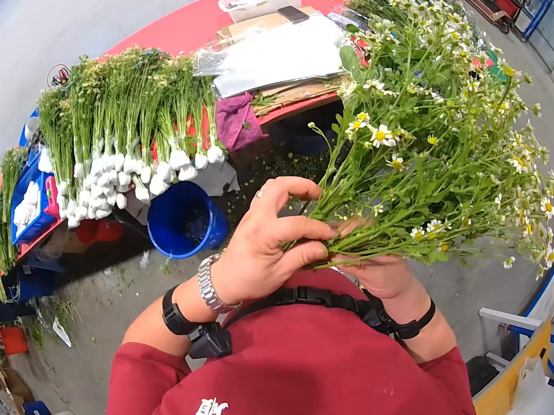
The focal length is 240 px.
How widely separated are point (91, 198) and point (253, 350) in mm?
898

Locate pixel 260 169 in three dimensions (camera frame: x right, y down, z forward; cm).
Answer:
(-11.2, -26.3, 159.6)

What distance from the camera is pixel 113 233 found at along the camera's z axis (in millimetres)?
1475

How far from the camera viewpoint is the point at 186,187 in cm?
110.6

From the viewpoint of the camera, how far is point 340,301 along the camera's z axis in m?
0.332

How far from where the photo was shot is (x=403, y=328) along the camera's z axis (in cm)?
26.9

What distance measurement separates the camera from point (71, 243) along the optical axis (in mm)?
1355

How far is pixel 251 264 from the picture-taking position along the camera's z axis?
0.214 meters

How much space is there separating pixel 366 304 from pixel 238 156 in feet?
4.608

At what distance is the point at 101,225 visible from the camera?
131.6 cm

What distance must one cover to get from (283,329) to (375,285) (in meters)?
0.132

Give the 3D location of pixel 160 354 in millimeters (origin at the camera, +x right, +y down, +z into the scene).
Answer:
(-154, 196, 240)

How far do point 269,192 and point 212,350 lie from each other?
0.633ft

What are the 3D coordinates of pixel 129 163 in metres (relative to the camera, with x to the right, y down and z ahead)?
(-0.547, -0.165, 0.738)

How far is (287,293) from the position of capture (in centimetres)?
34.6

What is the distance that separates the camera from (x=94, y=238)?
1451 millimetres

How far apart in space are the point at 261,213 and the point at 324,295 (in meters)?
0.186
